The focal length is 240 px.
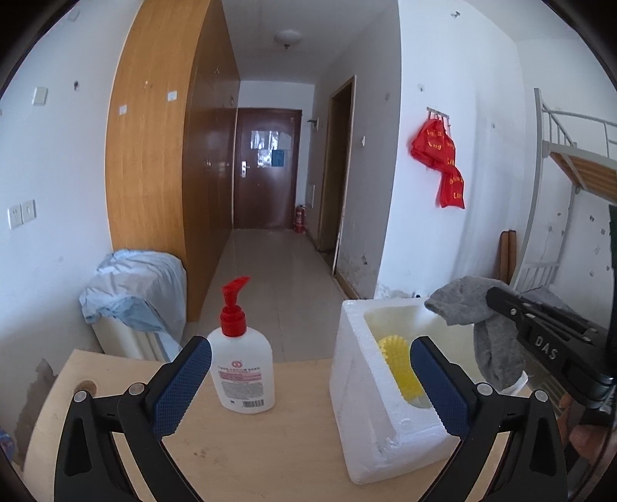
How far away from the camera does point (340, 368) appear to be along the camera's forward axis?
0.267m

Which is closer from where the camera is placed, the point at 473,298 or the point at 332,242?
the point at 473,298

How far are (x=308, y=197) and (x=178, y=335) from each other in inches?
110.88

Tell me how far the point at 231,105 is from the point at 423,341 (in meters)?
3.283

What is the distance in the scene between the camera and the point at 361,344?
20.8cm

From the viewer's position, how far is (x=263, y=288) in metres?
2.095

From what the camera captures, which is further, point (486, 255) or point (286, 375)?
point (486, 255)

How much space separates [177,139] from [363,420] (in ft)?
4.751

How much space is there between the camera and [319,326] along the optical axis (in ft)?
5.472

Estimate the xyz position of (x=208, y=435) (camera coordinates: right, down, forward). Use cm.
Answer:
(-13.4, 21.8, 23.3)

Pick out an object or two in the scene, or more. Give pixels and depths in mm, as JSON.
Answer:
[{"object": "pump bottle", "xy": [241, 371], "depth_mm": 235}, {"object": "open white foam box", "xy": [370, 433], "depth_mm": 164}]

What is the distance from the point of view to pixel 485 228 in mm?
1583

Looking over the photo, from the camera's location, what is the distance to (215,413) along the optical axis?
0.268 metres

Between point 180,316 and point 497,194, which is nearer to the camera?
point 180,316

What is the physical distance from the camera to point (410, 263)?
5.091ft

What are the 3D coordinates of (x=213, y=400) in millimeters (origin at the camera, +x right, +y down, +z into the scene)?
(-142, 193, 289)

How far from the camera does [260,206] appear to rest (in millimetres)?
3646

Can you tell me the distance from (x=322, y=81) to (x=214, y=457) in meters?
3.689
